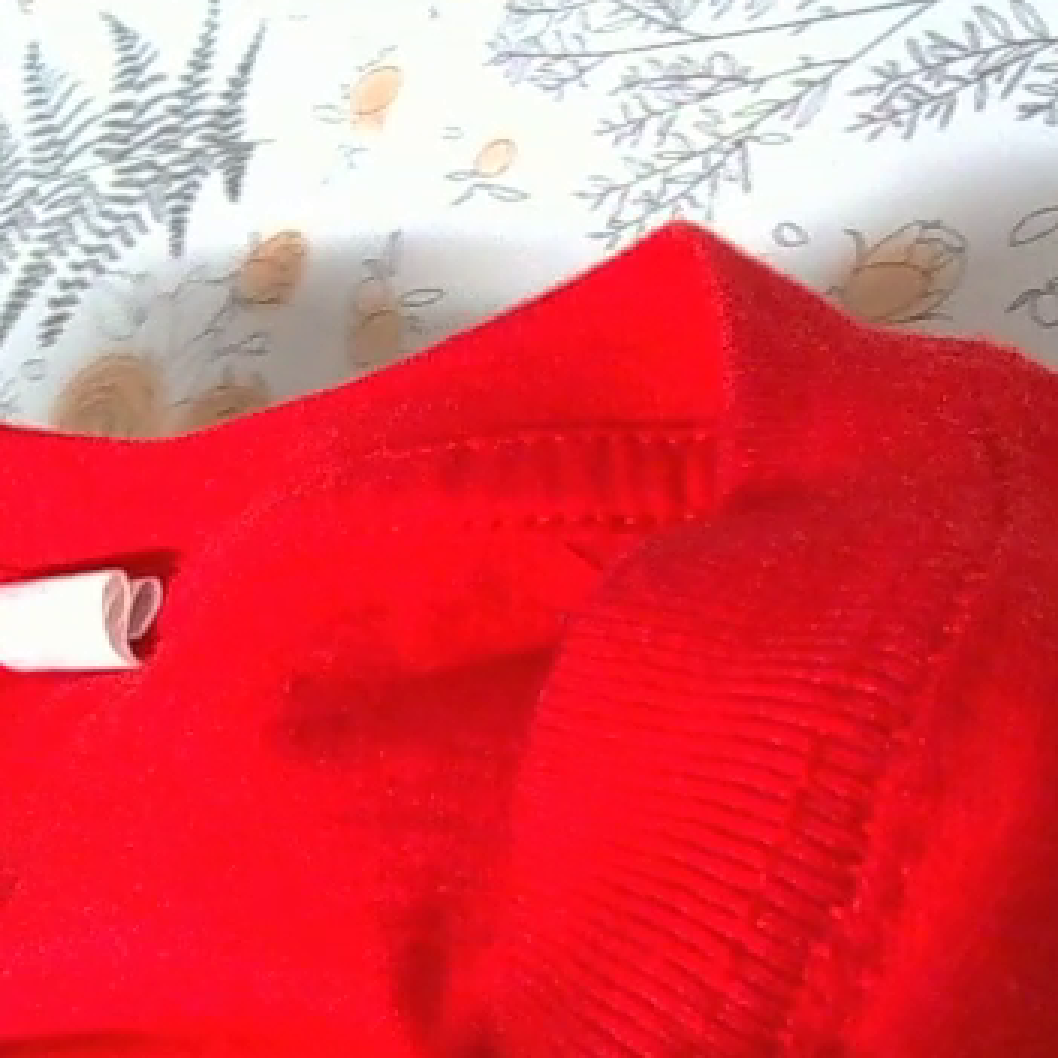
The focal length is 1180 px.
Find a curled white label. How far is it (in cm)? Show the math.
Position in the image: (64, 622)
Endpoints: (63, 577), (69, 674)
Apparent span = sqrt((69 - 63)^2 + (674 - 577)^2) = 97 px
Real span ≈ 1.1 cm
Depth = focal length * real span / apparent span = 1180 * 1.1 / 97 = 13.4 cm
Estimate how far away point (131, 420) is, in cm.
26.6
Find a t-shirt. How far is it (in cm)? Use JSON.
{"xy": [893, 863], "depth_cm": 6.3}
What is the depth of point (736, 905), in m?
0.063
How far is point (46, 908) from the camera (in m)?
0.115
